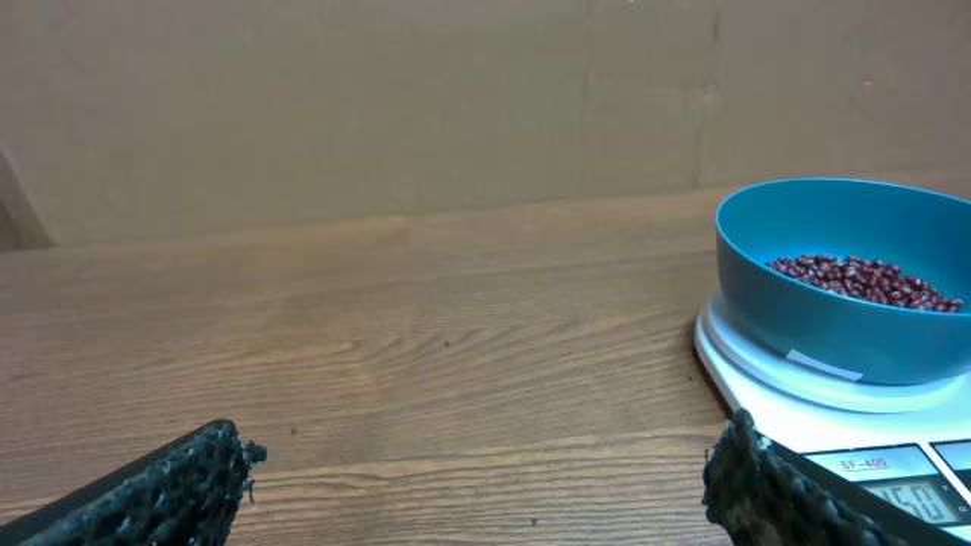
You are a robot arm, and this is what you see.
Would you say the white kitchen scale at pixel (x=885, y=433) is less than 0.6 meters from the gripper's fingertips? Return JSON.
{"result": true}
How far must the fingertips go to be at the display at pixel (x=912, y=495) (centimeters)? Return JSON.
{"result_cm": 25.7}
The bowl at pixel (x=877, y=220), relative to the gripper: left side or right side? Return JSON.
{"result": "right"}
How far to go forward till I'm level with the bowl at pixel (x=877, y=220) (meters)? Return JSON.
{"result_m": 0.252}
